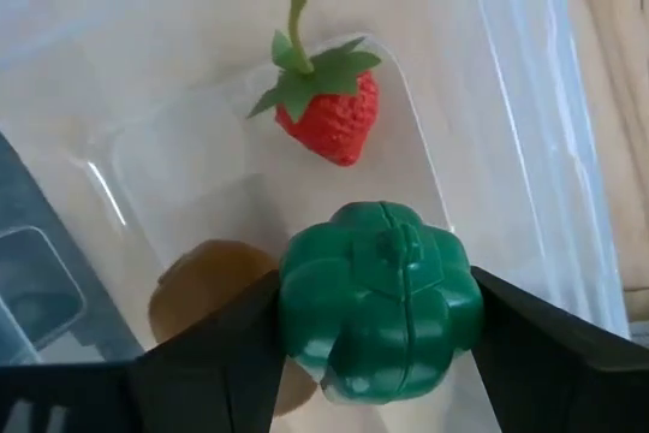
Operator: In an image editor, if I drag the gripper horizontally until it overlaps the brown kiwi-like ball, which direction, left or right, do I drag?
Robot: Left
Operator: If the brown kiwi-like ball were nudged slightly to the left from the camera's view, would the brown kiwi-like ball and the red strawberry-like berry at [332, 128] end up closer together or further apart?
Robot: Further apart
